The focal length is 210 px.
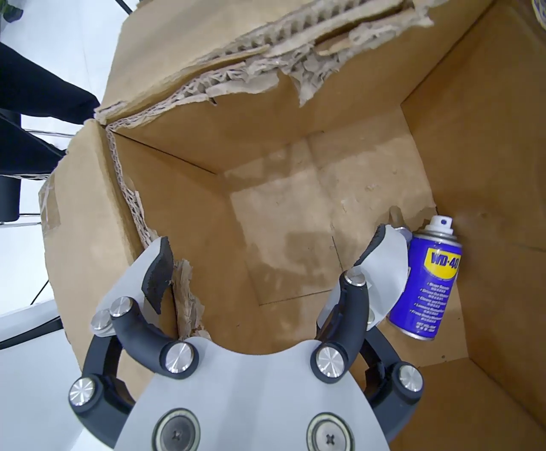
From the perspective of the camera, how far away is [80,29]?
1.144m

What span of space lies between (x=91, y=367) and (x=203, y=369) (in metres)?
0.044

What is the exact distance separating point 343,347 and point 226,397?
0.040m

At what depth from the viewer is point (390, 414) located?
63mm

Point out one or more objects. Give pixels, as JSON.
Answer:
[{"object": "spray can", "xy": [428, 285]}, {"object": "cardboard box", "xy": [490, 128]}]

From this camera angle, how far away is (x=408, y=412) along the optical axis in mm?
63

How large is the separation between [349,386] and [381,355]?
0.020 meters

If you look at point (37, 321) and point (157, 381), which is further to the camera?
point (37, 321)

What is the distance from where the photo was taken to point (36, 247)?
118.1 centimetres

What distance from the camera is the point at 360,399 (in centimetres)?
6.3

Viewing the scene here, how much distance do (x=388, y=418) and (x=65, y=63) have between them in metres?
1.959

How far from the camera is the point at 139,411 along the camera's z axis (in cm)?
6.0

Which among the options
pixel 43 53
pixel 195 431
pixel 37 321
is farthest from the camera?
pixel 43 53

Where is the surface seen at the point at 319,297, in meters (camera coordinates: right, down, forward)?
(0.076, 0.098, 0.258)

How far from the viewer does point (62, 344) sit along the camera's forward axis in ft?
1.004

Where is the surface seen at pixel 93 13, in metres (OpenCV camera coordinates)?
(-1.003, -1.278, 1.120)

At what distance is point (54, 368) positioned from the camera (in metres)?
0.279

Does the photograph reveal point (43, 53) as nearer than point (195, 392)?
No
